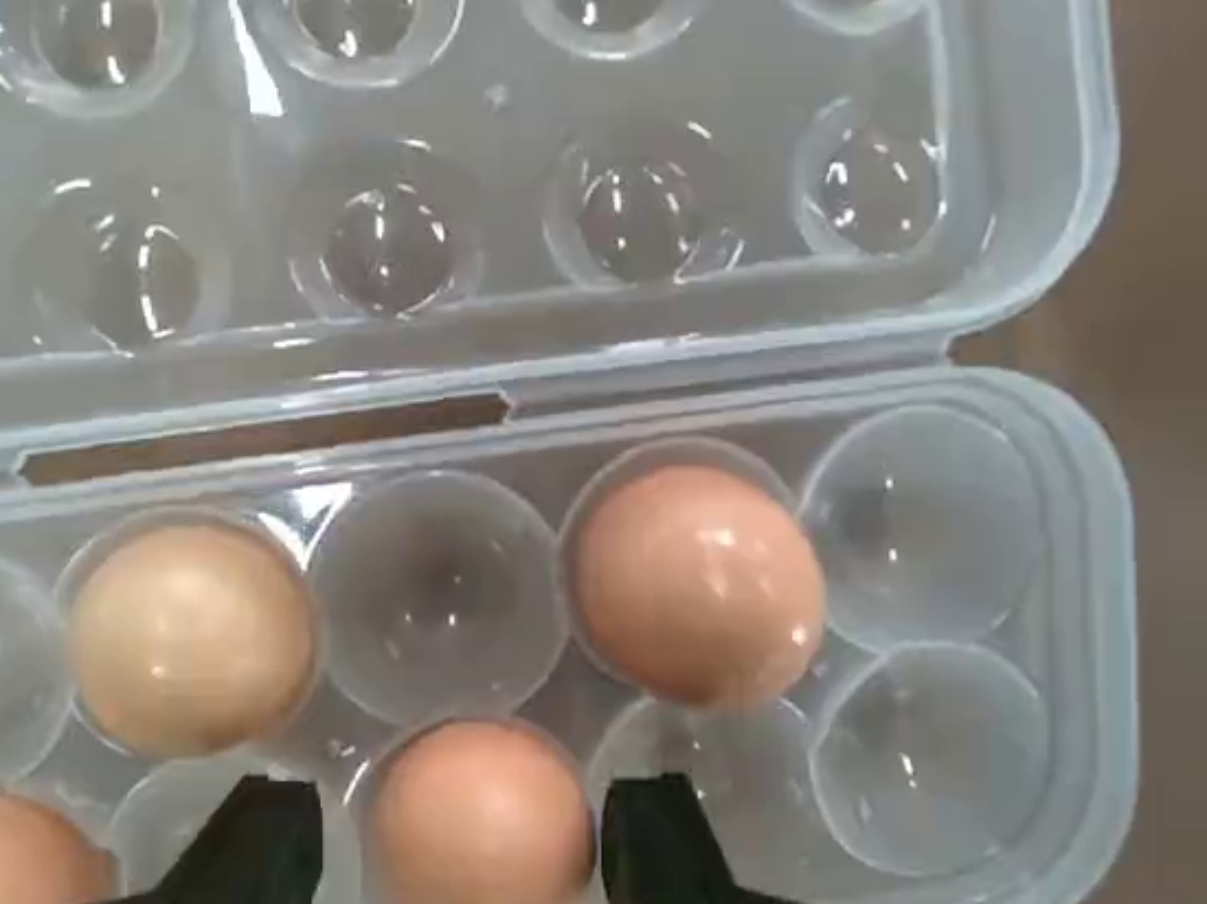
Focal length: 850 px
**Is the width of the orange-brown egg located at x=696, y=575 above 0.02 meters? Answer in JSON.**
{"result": true}

